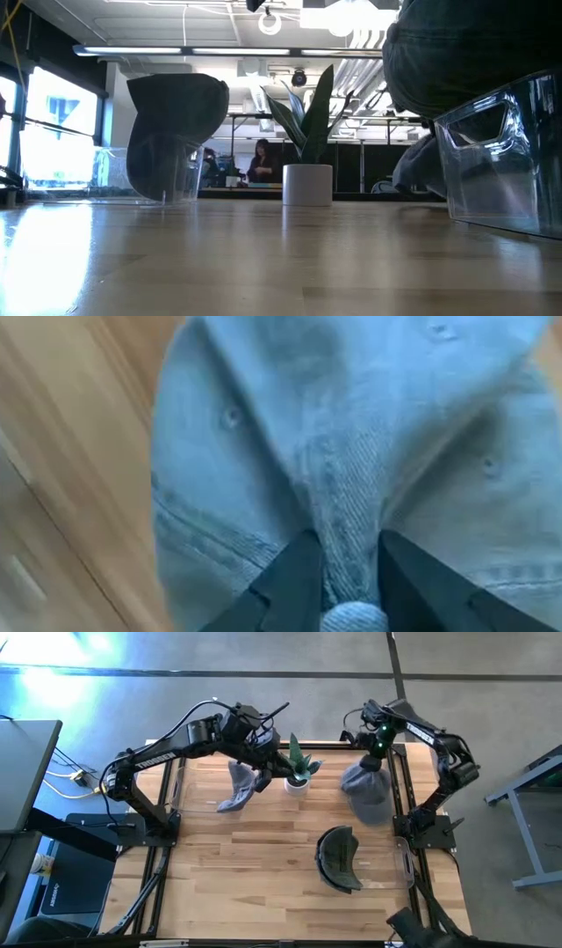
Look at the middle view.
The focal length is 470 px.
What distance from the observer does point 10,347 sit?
285mm

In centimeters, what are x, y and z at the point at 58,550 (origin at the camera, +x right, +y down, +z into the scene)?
(-16.1, 5.6, 34.5)

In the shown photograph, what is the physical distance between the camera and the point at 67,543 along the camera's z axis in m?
0.339

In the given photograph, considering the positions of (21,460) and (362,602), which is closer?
(362,602)

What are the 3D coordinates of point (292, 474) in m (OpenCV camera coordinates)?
(0.003, 0.000, 0.102)

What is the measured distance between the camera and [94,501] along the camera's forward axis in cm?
31.4

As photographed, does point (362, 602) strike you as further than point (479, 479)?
No

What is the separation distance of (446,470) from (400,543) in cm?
2.8

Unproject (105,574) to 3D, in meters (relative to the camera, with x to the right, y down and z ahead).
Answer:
(-0.124, 0.072, 0.338)

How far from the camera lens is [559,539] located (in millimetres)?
112

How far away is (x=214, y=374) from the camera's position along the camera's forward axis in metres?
0.129

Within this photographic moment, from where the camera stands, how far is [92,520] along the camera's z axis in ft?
1.052

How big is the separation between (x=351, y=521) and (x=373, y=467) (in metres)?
0.013

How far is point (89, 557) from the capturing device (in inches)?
13.27

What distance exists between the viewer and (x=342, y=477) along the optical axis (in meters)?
0.097

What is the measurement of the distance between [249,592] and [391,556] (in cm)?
3.0

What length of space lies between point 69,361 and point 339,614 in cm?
24.7

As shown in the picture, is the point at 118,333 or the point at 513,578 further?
the point at 118,333

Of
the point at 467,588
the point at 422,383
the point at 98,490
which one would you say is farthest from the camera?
the point at 98,490

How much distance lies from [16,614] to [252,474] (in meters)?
0.369

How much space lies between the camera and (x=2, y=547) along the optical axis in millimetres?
365

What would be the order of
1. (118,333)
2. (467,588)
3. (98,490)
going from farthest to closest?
(98,490), (118,333), (467,588)
